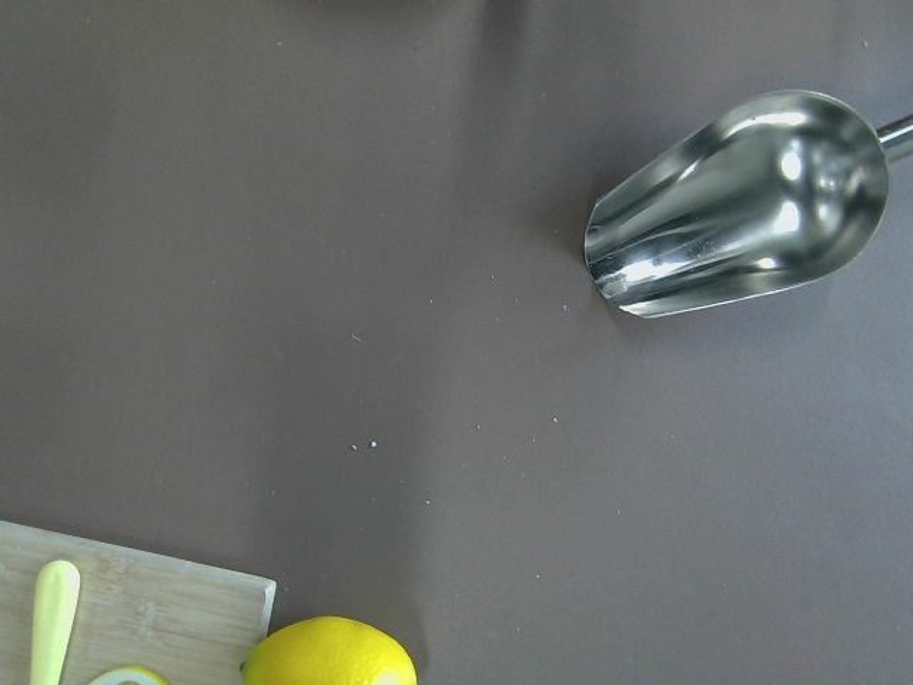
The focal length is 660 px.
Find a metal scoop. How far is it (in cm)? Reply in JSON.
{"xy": [762, 203], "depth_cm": 34.0}
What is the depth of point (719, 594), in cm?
36.3
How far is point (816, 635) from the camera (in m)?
0.361
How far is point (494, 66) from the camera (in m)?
0.376
